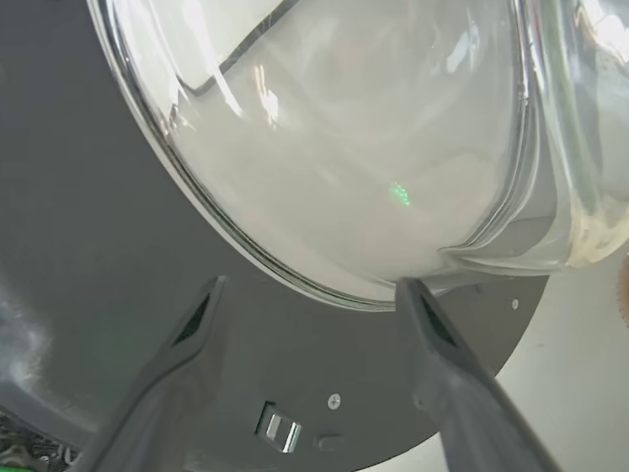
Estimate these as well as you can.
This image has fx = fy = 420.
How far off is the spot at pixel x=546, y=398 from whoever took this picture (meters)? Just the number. 0.554
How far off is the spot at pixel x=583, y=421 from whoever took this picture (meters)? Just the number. 0.506
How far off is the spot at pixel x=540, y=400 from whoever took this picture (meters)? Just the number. 0.559
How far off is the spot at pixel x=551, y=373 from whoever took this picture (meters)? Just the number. 0.565
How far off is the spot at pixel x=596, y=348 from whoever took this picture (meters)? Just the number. 0.537
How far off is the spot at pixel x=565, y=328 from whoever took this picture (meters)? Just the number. 0.581
